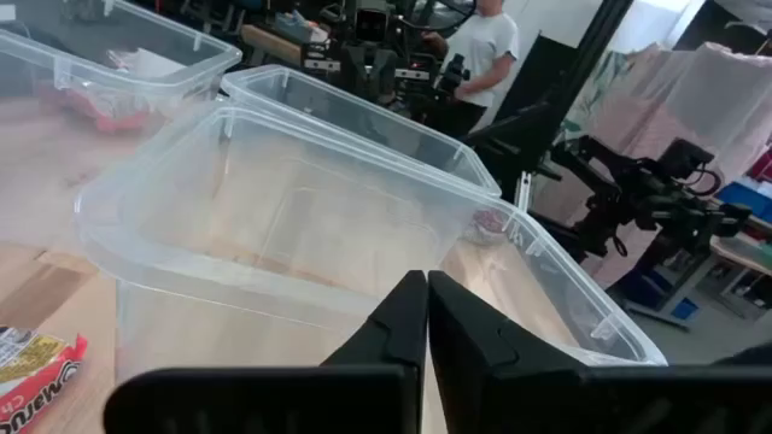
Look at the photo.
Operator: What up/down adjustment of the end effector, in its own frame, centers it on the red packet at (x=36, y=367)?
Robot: 0.088 m down
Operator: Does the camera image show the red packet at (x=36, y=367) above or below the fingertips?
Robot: below
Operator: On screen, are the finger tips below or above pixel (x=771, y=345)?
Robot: above
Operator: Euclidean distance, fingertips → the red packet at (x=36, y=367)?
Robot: roughly 0.227 m
